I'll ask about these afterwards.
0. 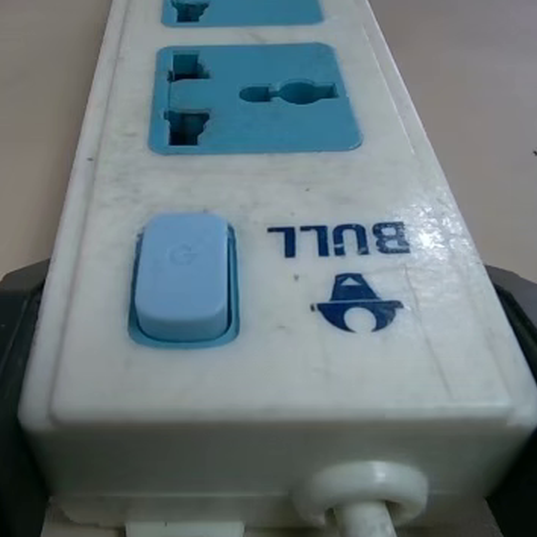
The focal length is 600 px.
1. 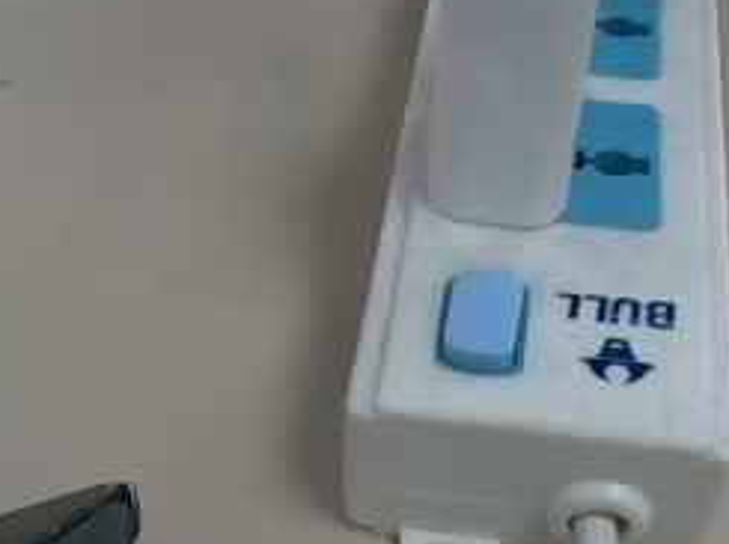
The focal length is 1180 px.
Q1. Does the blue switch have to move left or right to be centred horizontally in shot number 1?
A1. Left

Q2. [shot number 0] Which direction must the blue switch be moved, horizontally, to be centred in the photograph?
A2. Right

